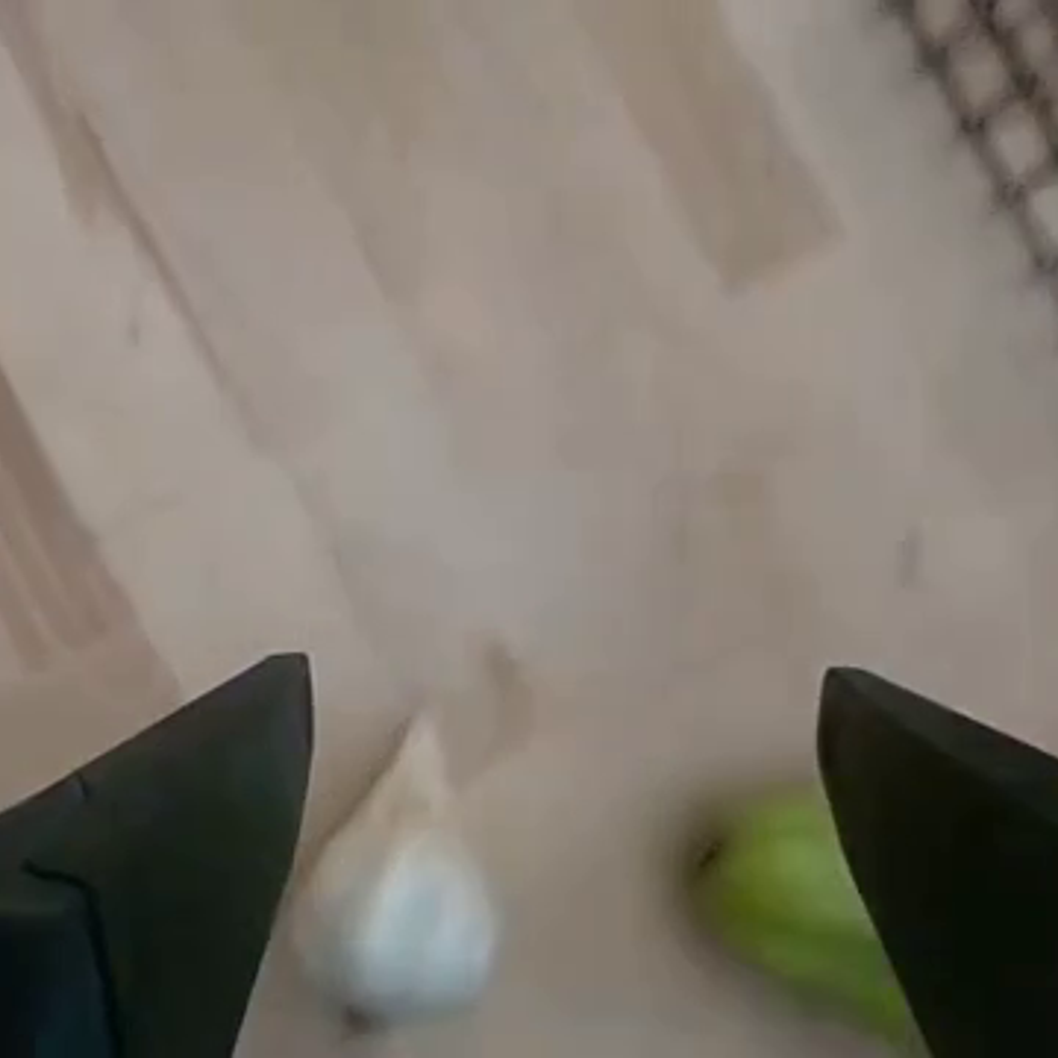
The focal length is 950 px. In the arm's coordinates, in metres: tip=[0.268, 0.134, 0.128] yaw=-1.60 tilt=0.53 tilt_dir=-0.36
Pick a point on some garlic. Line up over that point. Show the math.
Garlic: pixel (398, 918)
Spot straight below the gripper: (430, 679)
Gap right in the picture ~ -0.011 m
Gap up in the picture ~ -0.050 m
Picture right, in the arm's axes = (cos(yaw), sin(yaw)) = (cos(-1.60), sin(-1.60)) = (-0.029, -1.000)
Picture up, in the arm's axes = (-sin(yaw), cos(yaw)) = (1.000, -0.029)
Move = gap right * picture right + gap up * picture up = -0.011 * (-0.029, -1.000) + (-0.050) * (1.000, -0.029) = (-0.050, 0.012) m
Target = tip + move = (0.268, 0.134) + (-0.050, 0.012) = (0.218, 0.146) m
Distance to move = sqrt((-0.050)**2 + 0.012**2) = 0.051 m
Lined up to begin with (within 0.02 m)? 0.051 >= 0.02, so no
